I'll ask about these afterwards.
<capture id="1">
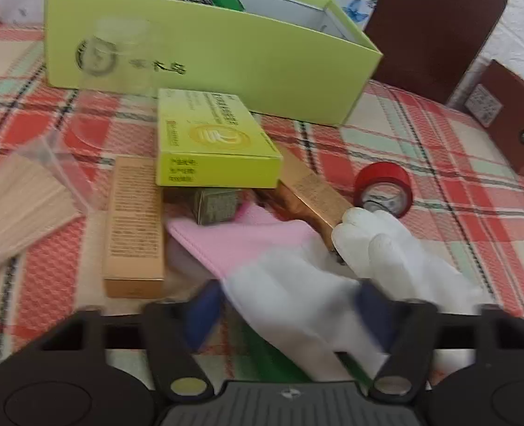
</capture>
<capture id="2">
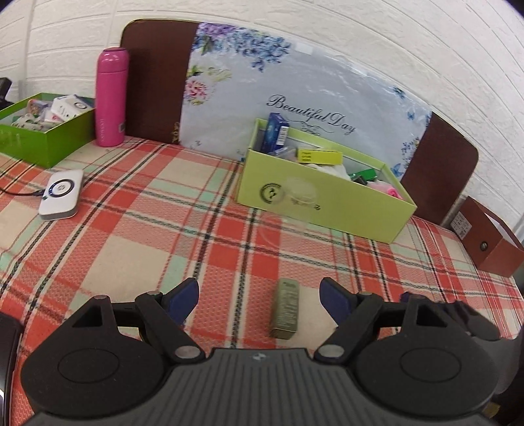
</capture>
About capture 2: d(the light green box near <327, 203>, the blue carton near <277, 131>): 0.147 metres.
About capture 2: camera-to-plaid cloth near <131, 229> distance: 0.266 metres.
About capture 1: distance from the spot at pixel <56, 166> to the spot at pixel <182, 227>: 0.101 metres.
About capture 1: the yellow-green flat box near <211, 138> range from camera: 0.188 metres.
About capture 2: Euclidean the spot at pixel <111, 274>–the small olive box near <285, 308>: 0.183 metres.
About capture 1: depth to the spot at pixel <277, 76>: 0.272 metres.
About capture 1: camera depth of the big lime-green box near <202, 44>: 0.239 metres.
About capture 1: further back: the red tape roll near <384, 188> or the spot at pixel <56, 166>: The red tape roll near <384, 188>.
